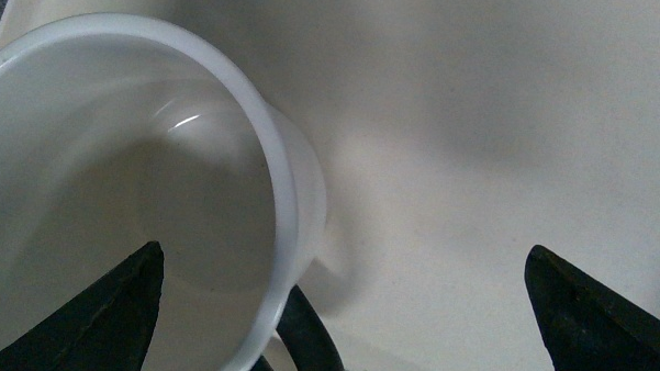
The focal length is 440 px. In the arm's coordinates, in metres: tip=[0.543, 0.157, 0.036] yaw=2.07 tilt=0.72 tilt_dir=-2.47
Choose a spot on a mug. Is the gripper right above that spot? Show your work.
Mug: at (73, 169)
Spot straight below the gripper: (354, 250)
Error right in the picture ≈ -0.085 m
Error up in the picture ≈ 0.024 m
Picture right, in the arm's axes = (cos(yaw), sin(yaw)) = (cos(2.07), sin(2.07)) = (-0.479, 0.878)
Picture up, in the arm's axes = (-sin(yaw), cos(yaw)) = (-0.878, -0.479)
Move = error right × picture right + error up × picture up = -0.085 × (-0.479, 0.878) + 0.024 × (-0.878, -0.479) = (0.020, -0.086) m
Goal = tip + move = (0.543, 0.157) + (0.020, -0.086) = (0.563, 0.071) m
Distance to move = √(0.020² + (-0.086)²) = 0.088 m
Lined up (within 0.02 m)? 0.088 ≥ 0.02, so no
